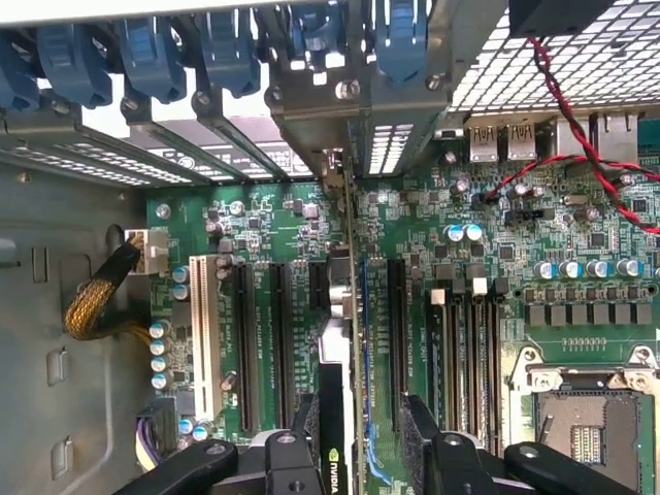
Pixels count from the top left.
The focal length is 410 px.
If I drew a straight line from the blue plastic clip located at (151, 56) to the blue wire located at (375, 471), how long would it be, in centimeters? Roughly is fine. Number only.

21

